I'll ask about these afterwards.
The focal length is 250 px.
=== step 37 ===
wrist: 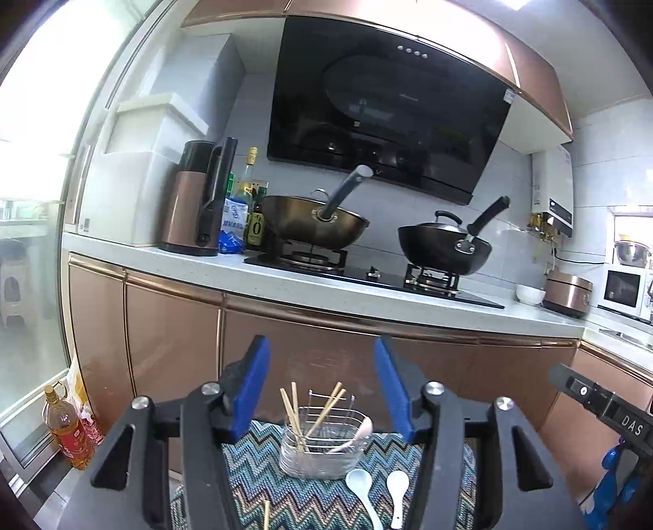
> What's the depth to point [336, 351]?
Around 47.6cm.
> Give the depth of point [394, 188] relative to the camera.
The camera is 100.7cm from point [394, 188].
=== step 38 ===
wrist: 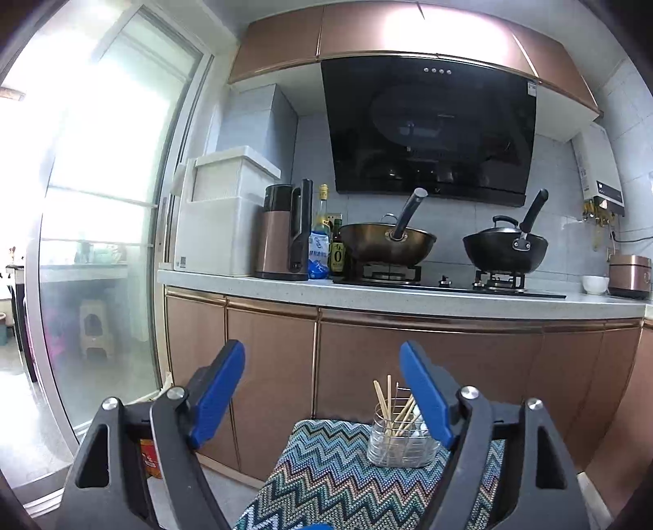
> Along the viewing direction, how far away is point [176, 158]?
86.7cm, roughly.
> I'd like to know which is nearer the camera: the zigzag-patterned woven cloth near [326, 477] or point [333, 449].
Looks like the zigzag-patterned woven cloth near [326, 477].
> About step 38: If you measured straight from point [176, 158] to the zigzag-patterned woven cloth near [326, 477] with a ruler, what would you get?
Close to 120.6cm.
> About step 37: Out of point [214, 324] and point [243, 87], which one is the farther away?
I'd go with point [243, 87].
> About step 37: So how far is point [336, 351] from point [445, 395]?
42.1cm
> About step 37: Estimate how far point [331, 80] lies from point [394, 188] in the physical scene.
I'd say 53.3cm.
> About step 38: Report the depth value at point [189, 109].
About 85.9cm from the camera.
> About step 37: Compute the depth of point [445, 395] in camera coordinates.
Close to 7.0cm.
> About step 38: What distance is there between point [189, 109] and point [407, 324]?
roughly 124.7cm
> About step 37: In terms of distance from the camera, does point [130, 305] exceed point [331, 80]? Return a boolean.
false
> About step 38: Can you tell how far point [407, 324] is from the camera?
It's about 51.6cm away.
